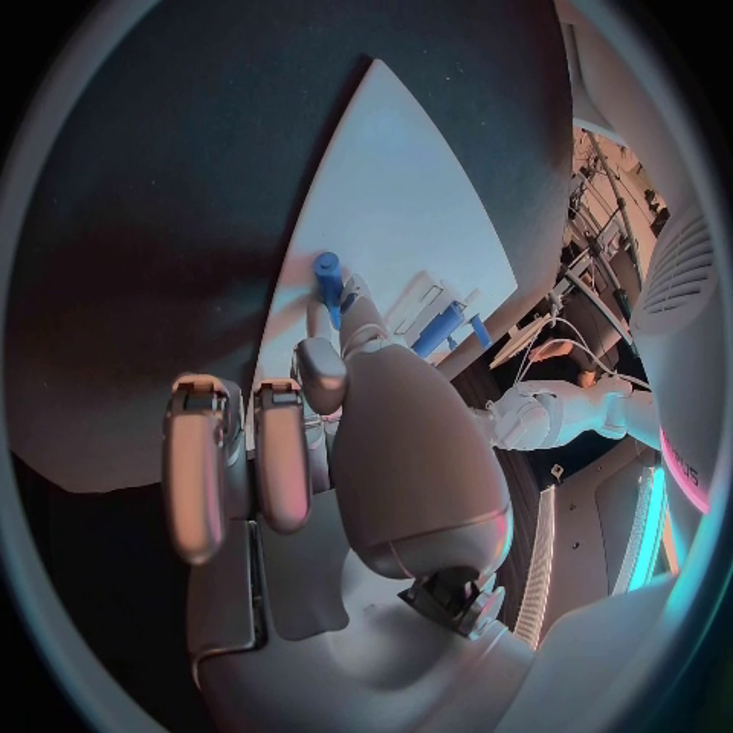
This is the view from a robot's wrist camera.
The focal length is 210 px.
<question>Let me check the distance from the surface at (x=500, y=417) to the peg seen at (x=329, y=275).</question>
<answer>37.9 centimetres</answer>
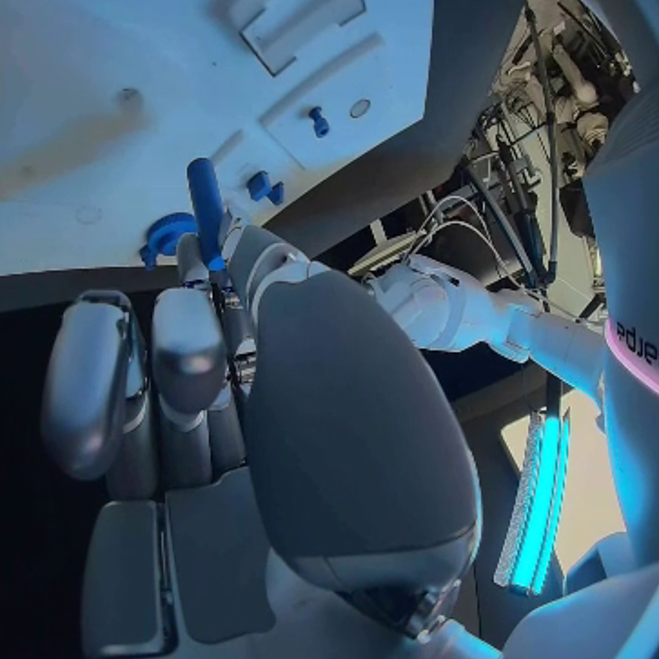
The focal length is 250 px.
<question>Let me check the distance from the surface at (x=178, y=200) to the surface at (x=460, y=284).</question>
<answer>36.8 centimetres</answer>
